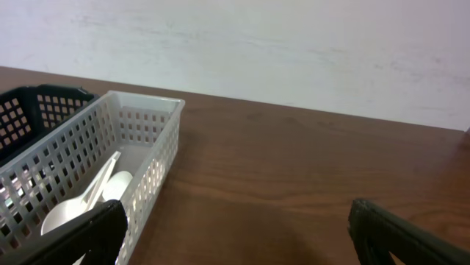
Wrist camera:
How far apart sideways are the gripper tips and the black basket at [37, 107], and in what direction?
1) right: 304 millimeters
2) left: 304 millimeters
2
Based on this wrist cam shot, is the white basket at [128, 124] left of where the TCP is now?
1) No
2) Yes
2
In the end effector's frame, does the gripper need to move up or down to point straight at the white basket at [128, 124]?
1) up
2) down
2
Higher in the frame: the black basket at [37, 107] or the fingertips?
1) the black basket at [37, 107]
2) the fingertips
1
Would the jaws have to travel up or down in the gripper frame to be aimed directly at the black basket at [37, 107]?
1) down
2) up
1
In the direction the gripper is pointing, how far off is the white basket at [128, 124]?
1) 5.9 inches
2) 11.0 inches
2
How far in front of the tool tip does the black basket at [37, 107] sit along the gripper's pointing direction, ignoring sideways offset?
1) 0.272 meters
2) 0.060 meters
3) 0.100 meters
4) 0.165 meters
1
